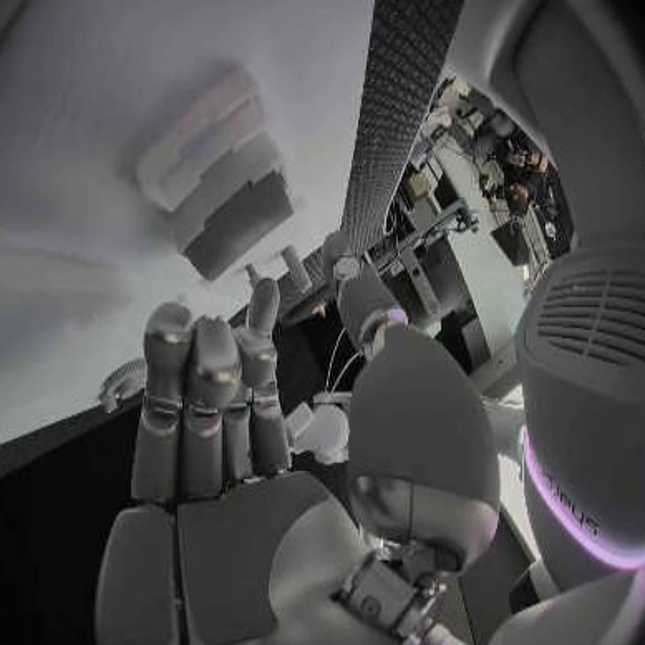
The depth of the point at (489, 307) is 284 cm.
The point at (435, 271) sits 121 cm from the camera.
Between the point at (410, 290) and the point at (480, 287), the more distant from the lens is the point at (480, 287).
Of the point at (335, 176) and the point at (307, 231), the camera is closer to the point at (335, 176).
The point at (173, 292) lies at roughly 16 cm from the camera.
